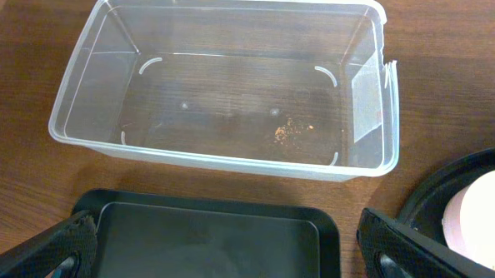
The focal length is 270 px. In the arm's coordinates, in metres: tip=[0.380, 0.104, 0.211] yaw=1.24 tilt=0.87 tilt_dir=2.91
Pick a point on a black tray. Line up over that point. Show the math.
Black tray: at (167, 236)
Going straight down, the gripper lands at: (250, 237)
Error right in the image ≈ -0.091 m
Error up in the image ≈ 0.000 m
Image right, in the arm's axes = (cos(yaw), sin(yaw)) = (cos(1.24), sin(1.24)) = (0.325, 0.946)
Image up, in the arm's axes = (-sin(yaw), cos(yaw)) = (-0.946, 0.325)
Move = error right × image right + error up × image up = -0.091 × (0.325, 0.946) + 0.000 × (-0.946, 0.325) = (-0.030, -0.086) m
Target = tip + move = (0.380, 0.104) + (-0.030, -0.086) = (0.350, 0.018) m
Length of the move = √((-0.030)² + (-0.086)²) = 0.091 m
Already lined up (within 0.02 m)? 0.091 ≥ 0.02, so no
